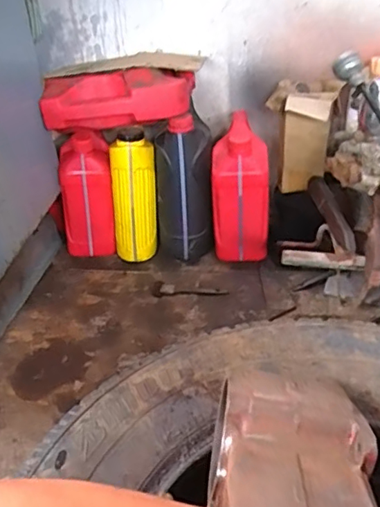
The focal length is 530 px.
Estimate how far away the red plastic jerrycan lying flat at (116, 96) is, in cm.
103.0
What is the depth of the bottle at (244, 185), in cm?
114.3
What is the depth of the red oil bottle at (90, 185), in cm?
116.1
